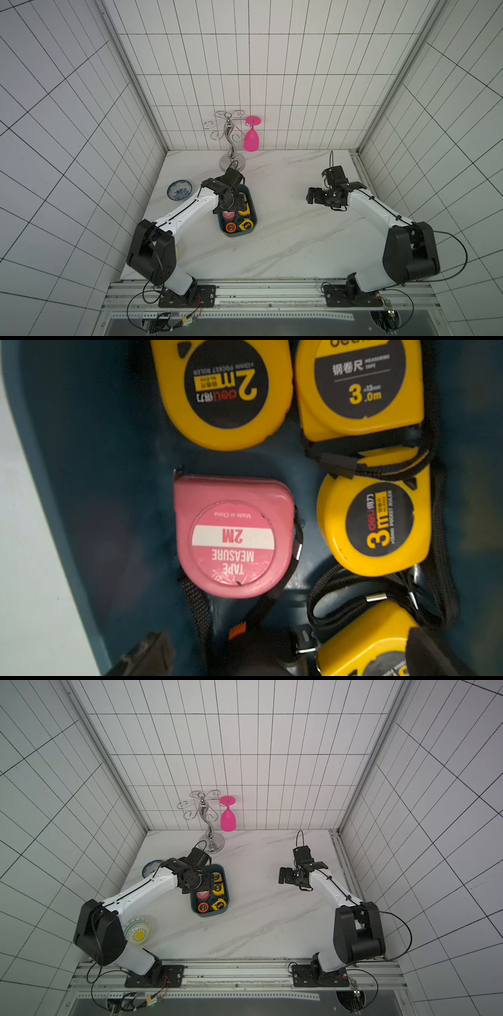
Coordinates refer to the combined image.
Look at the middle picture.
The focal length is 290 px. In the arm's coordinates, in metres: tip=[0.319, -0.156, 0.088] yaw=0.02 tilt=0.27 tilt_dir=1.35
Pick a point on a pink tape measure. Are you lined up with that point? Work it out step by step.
Pink tape measure: pixel (233, 536)
Where the gripper would land: (270, 562)
Offset right in the image ≈ -0.018 m
Offset up in the image ≈ 0.012 m
Image right, in the arm's axes = (cos(yaw), sin(yaw)) = (cos(0.02), sin(0.02)) = (1.000, 0.020)
Image up, in the arm's axes = (-sin(yaw), cos(yaw)) = (-0.020, 1.000)
Move = offset right × image right + offset up × image up = -0.018 × (1.000, 0.020) + 0.012 × (-0.020, 1.000) = (-0.018, 0.012) m
Target = tip + move = (0.319, -0.156) + (-0.018, 0.012) = (0.301, -0.144) m
Length of the move = √((-0.018)² + 0.012²) = 0.022 m
Lined up (within 0.02 m)? 0.022 ≥ 0.02, so no
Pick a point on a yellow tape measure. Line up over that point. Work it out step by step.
Yellow tape measure: pixel (372, 670)
Where the gripper would land: (270, 562)
Offset right in the image ≈ 0.052 m
Offset up in the image ≈ -0.054 m
Image right, in the arm's axes = (cos(yaw), sin(yaw)) = (cos(0.02), sin(0.02)) = (1.000, 0.020)
Image up, in the arm's axes = (-sin(yaw), cos(yaw)) = (-0.020, 1.000)
Move = offset right × image right + offset up × image up = 0.052 × (1.000, 0.020) + (-0.054) × (-0.020, 1.000) = (0.053, -0.053) m
Target = tip + move = (0.319, -0.156) + (0.053, -0.053) = (0.372, -0.209) m
Length of the move = √(0.053² + (-0.053)²) = 0.075 m
Lined up to begin with (within 0.02 m)? 0.075 ≥ 0.02, so no
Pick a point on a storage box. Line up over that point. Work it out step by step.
Storage box: pixel (64, 406)
Where the gripper would land: (270, 562)
Offset right in the image ≈ -0.072 m
Offset up in the image ≈ 0.071 m
Image right, in the arm's axes = (cos(yaw), sin(yaw)) = (cos(0.02), sin(0.02)) = (1.000, 0.020)
Image up, in the arm's axes = (-sin(yaw), cos(yaw)) = (-0.020, 1.000)
Move = offset right × image right + offset up × image up = -0.072 × (1.000, 0.020) + 0.071 × (-0.020, 1.000) = (-0.073, 0.070) m
Target = tip + move = (0.319, -0.156) + (-0.073, 0.070) = (0.246, -0.086) m
Length of the move = √((-0.073)² + 0.070²) = 0.101 m
Lined up to begin with (within 0.02 m)? 0.101 ≥ 0.02, so no
